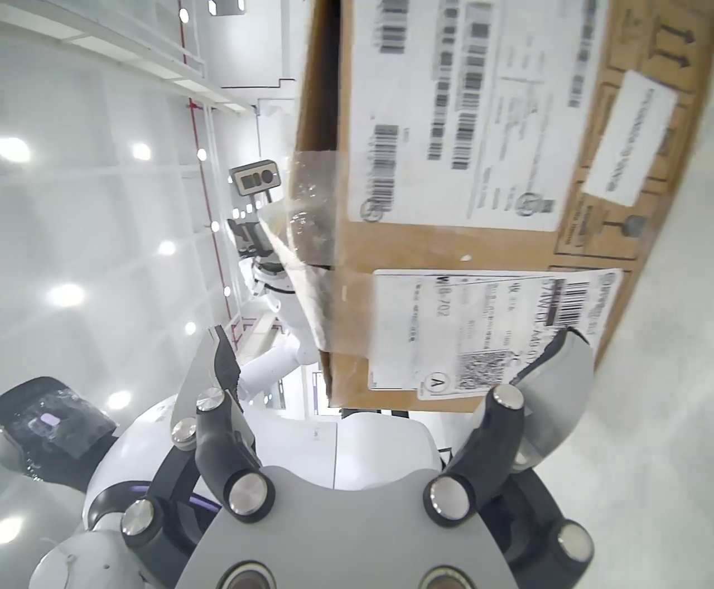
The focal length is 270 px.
Work out how far pixel 85,313 is from pixel 287,484. In centimetres, please. Leave out the unit.
=> 426.2
how about pixel 304,177, is it farther than 7 cm from the camera
Write 1 for yes and 0 for no.
=> 1
Relative to pixel 631,439, how far back does pixel 124,371 sit? In centimetres, please. Leave out the unit.
=> 338.3
Which one is deeper in the image, pixel 85,313 or pixel 287,484?
=> pixel 85,313
